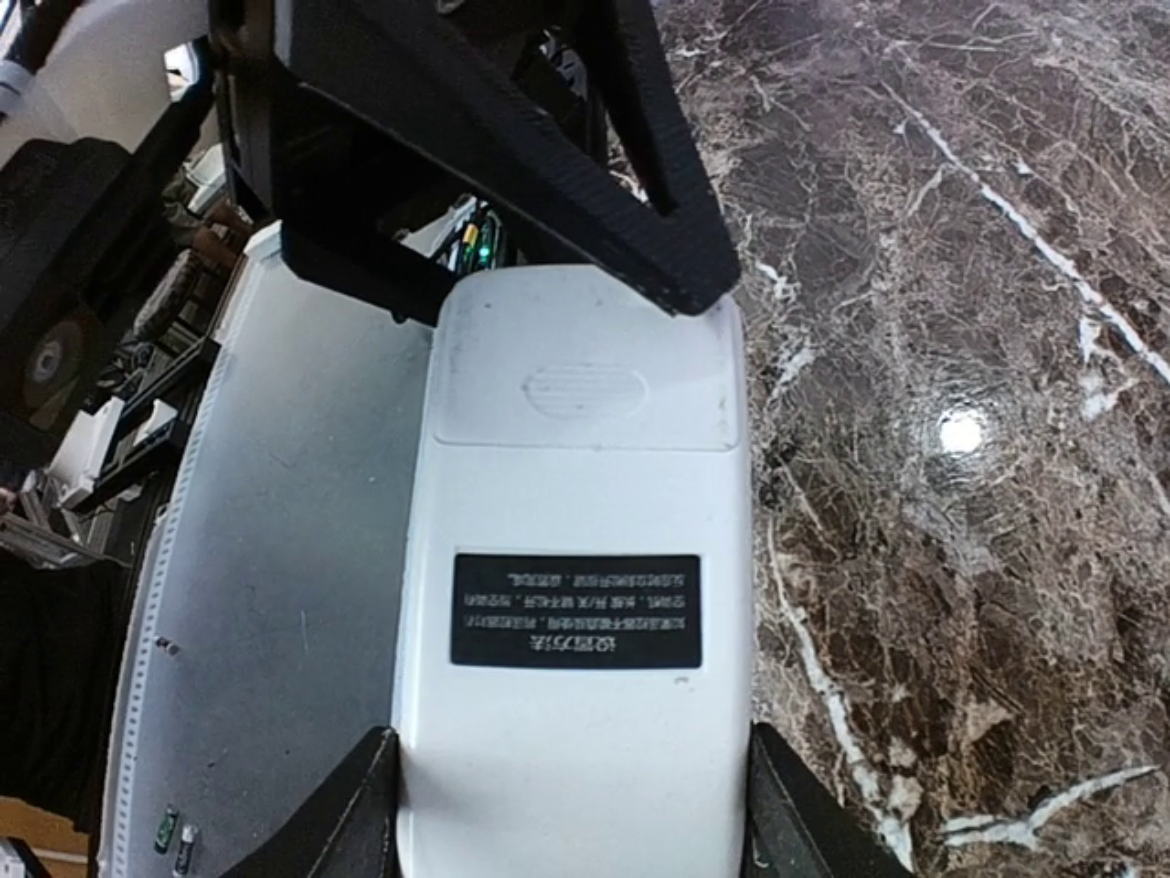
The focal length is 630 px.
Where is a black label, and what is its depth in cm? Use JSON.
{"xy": [542, 611], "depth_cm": 9.0}
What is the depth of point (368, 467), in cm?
37.1
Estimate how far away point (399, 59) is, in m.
0.070
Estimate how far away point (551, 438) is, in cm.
9.8
